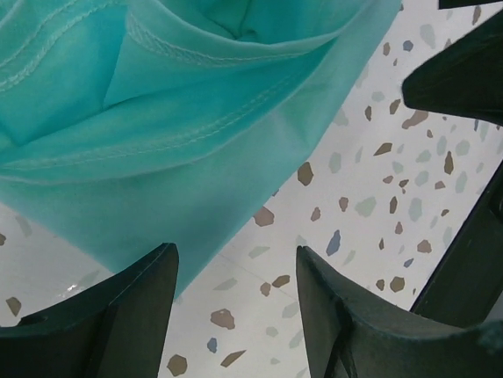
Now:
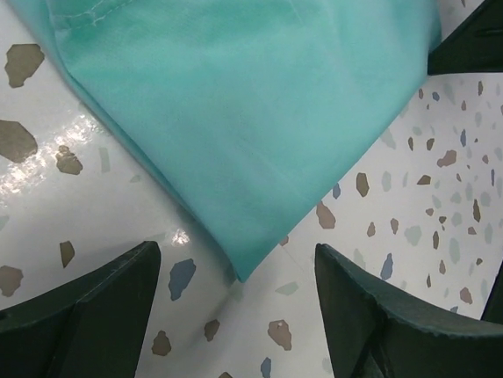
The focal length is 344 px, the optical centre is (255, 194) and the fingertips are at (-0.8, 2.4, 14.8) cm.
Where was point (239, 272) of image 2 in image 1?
[179, 284]
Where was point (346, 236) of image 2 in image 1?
[286, 227]
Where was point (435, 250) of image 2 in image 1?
[392, 214]
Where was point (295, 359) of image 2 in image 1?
[239, 333]
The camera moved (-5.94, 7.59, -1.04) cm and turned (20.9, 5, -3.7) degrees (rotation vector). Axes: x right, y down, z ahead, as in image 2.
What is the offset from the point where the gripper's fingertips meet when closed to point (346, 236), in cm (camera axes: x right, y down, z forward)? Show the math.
In image 1: (286, 227)
Lens distortion: small
With the camera's turn undone = (286, 227) rotated by (-20.9, -5, 3.7) degrees = (251, 365)
Parallax in y = 365 - 236 = 129 px
Pixels from centre = 365 - 194 = 171 px
Depth = (focal length · move down - pixels from centre · move ahead) / parallax = (344 · 7.59 - 171 · (-1.04)) / 129 = (2610.96 - (-177.84)) / 129 = 2788.8 / 129 = 21.6 cm
Right of the camera = (x - centre x) · depth / focal length = (346 - 255) · 21.6 / 344 = 5.7 cm
Down from the camera = (y - centre y) · depth / focal length = (236 - 194) · 21.6 / 344 = 2.6 cm
Offset = (right, down, depth) - fingertips = (5.7, 2.6, 21.6) - (-0.8, 2.4, 14.8) = (6.5, 0.2, 6.8) cm
Between the fingers? no
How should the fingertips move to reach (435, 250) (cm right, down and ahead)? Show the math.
In image 1: (392, 214)
Lens distortion: small
With the camera's turn undone = (392, 214) rotated by (-20.9, -5, 3.7) degrees = (364, 355)
Parallax in y = 355 - 250 = 105 px
Pixels from centre = 355 - 194 = 161 px
Depth = (focal length · move down - pixels from centre · move ahead) / parallax = (344 · 7.59 - 161 · (-1.04)) / 105 = (2610.96 - (-167.44)) / 105 = 2778.4 / 105 = 26.5 cm
Right of the camera ≈ 14.1 cm
Down from the camera ≈ 4.3 cm
Offset = (right, down, depth) - fingertips = (14.1, 4.3, 26.5) - (-0.8, 2.4, 14.8) = (14.9, 1.9, 11.7) cm
Between the fingers? no
